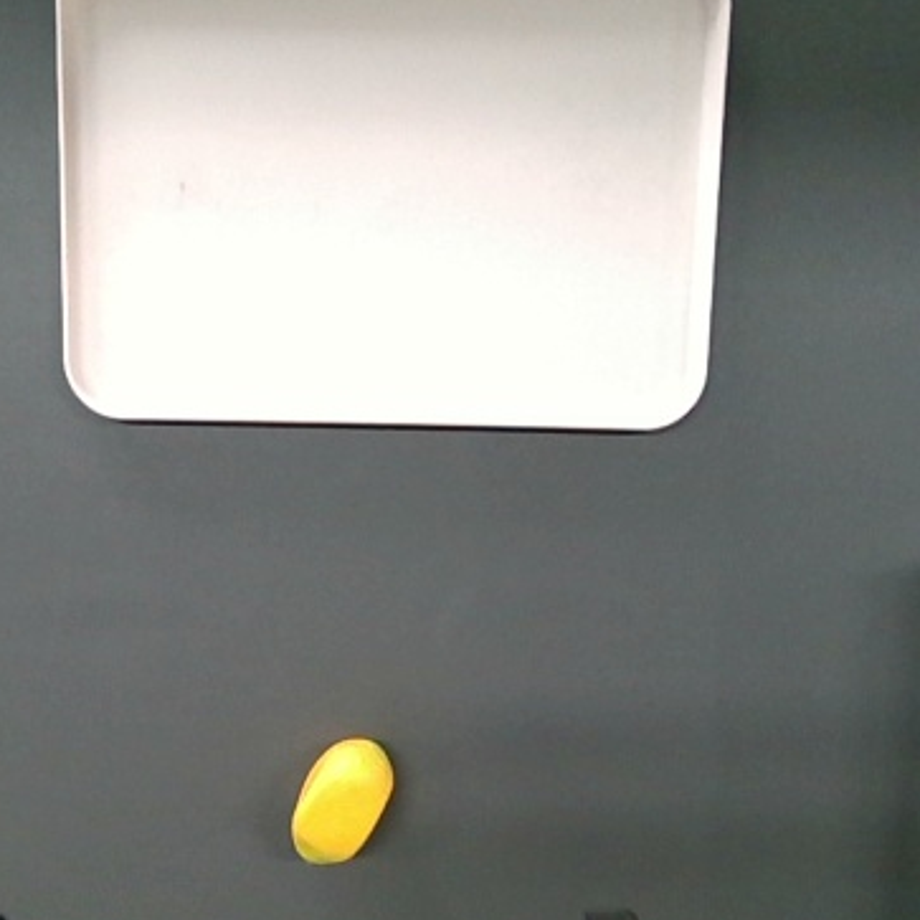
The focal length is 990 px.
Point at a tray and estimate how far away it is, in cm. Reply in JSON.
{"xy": [363, 201], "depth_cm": 57.1}
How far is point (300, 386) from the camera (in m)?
0.589
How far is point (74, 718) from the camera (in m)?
0.628
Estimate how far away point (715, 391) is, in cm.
58.2
